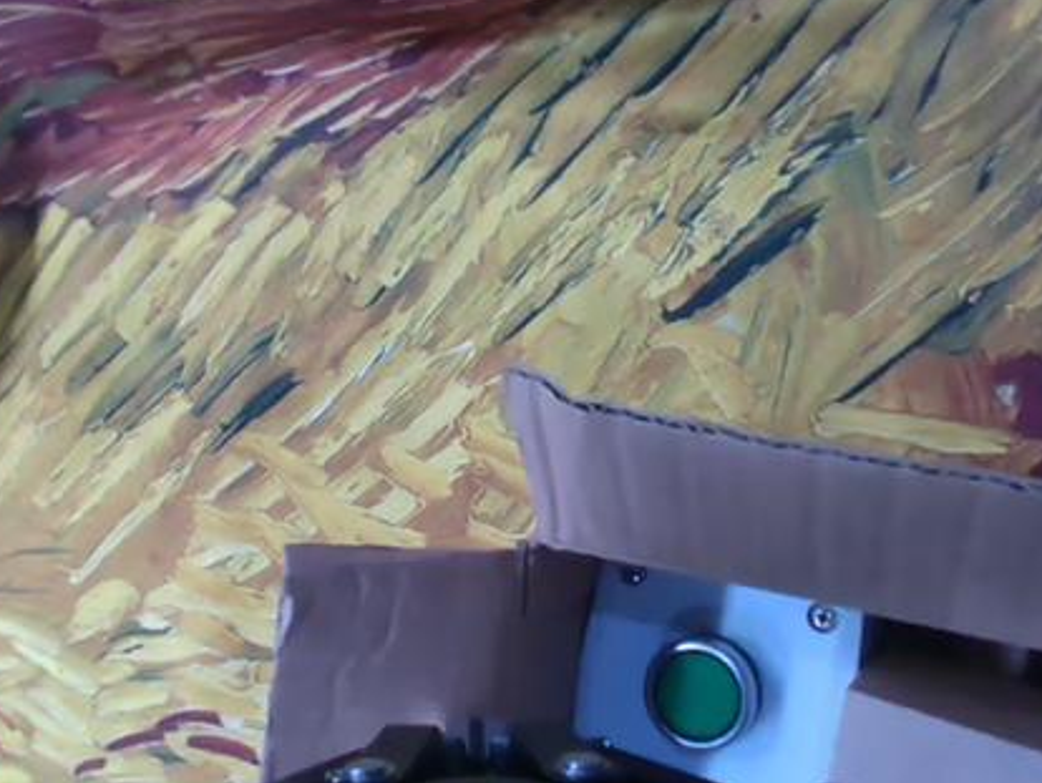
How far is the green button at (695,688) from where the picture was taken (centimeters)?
30.3 centimeters.
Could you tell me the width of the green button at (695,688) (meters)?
0.023 meters.
